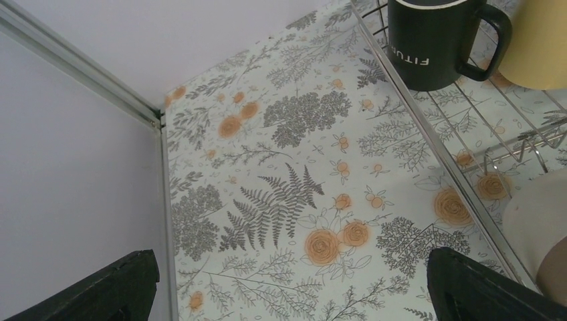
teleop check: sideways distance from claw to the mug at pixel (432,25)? 0.123 m right.
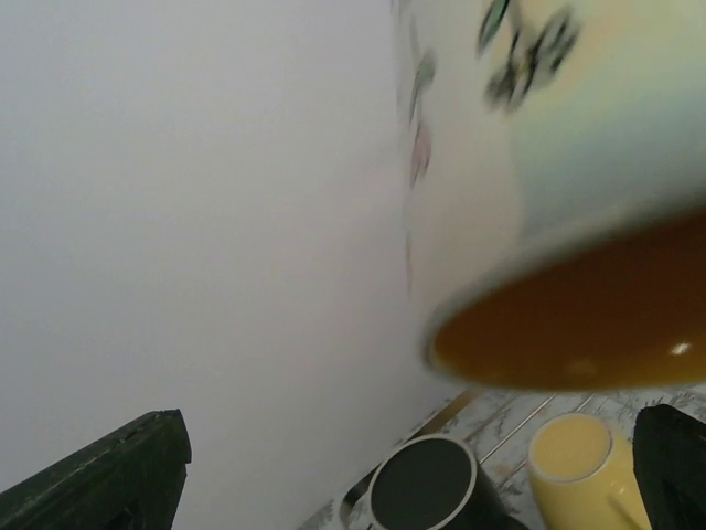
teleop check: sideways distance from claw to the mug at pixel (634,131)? 0.019 m right.
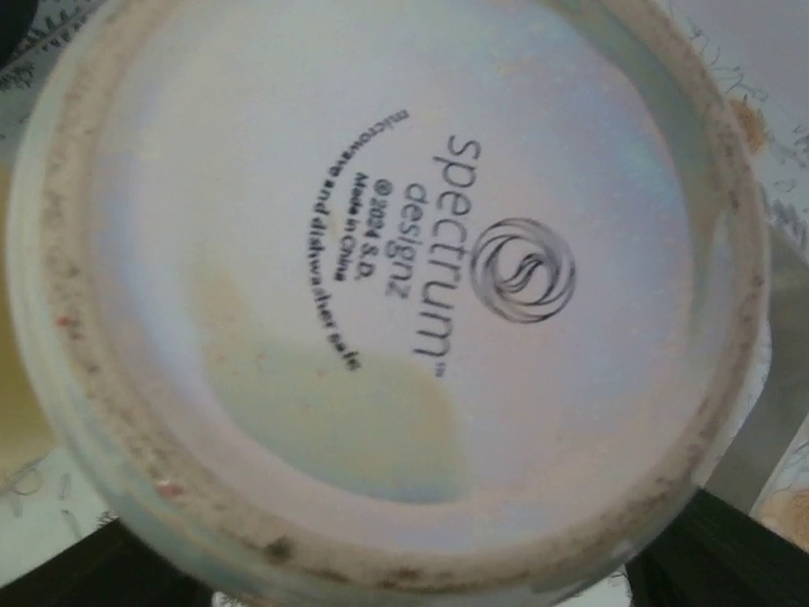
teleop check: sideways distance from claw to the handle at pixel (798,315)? 0.072 m right.
